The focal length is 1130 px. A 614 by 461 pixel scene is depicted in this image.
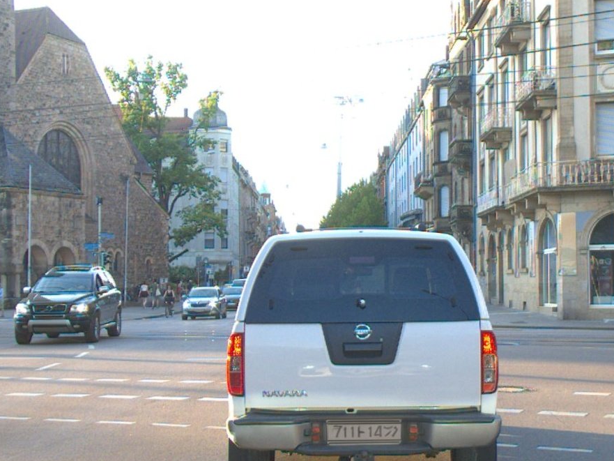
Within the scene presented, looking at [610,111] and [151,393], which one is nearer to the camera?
[151,393]

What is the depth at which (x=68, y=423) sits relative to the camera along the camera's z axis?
38.2 ft

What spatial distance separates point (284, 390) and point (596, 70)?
36.6 m

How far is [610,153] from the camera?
4098 centimetres

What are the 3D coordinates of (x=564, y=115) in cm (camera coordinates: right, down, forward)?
(956, -407, 4154)

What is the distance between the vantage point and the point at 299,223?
8334 mm

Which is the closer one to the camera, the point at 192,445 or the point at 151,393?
the point at 192,445

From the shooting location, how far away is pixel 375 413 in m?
6.87

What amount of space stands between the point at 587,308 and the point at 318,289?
35023 millimetres

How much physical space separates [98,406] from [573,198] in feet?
101

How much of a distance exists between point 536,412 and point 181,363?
8.83 metres

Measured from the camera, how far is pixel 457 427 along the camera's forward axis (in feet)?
22.2

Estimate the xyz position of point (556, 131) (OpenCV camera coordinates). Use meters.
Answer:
(9.54, -3.62, 42.76)

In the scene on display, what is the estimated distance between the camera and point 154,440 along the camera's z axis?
10.3 metres

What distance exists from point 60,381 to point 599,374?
7.73 meters

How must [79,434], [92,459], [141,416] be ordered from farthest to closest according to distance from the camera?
1. [141,416]
2. [79,434]
3. [92,459]

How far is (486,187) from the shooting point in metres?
60.8

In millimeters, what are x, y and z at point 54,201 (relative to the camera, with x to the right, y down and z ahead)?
(-15294, -1684, 69187)

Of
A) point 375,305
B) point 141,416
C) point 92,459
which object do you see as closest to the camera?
point 375,305

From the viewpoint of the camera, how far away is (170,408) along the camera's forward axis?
12.7 meters

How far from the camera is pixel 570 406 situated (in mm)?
12278

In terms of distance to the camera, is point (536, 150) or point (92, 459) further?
point (536, 150)

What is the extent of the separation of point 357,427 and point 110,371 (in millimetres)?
11785
